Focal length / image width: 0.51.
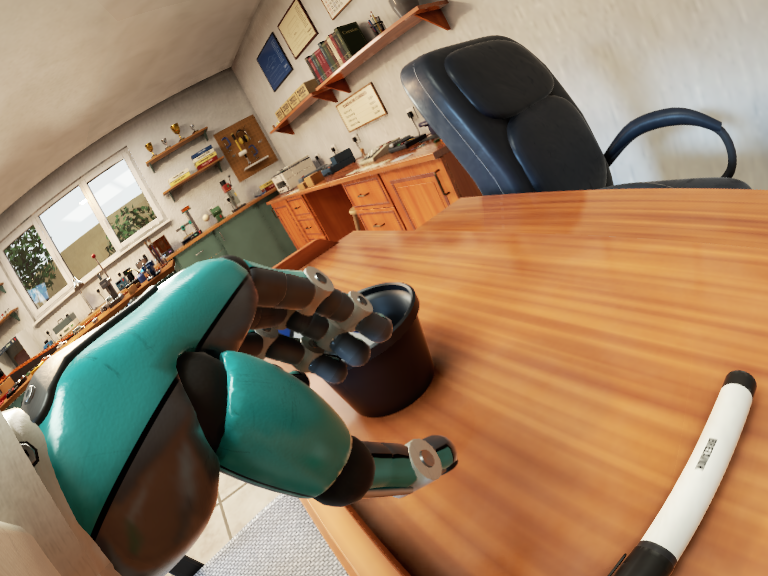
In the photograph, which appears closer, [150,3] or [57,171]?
[150,3]

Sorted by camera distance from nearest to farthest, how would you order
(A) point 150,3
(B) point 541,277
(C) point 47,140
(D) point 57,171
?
(B) point 541,277 → (A) point 150,3 → (C) point 47,140 → (D) point 57,171

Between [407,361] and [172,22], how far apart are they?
3.408 m

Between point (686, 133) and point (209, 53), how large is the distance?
13.858ft

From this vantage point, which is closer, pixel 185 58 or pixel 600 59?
pixel 600 59

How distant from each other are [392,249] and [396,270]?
7.7 cm

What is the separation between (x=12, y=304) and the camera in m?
3.226

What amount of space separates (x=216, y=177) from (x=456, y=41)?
3.573 m

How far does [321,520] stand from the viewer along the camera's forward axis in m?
0.155

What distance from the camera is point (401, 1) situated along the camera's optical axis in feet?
5.350

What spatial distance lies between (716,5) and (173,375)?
5.399 ft

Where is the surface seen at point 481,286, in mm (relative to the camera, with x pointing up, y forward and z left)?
(1, 326, -82)

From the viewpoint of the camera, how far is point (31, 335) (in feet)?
11.121

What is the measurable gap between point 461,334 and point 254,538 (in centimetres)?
62.8

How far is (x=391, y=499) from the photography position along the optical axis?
7.16 inches

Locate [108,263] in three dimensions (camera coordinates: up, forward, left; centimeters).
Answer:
(28.4, 379.6, 318.8)

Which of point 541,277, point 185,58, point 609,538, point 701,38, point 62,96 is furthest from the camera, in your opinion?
point 185,58

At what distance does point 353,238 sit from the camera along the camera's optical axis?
2.174 ft

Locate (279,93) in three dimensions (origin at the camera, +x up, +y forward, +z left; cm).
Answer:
(202.9, 368.0, 109.0)

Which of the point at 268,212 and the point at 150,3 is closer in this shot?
the point at 150,3

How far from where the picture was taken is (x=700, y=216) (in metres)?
0.354

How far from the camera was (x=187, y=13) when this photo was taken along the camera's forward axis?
2.303 meters

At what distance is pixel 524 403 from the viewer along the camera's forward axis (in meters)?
0.197
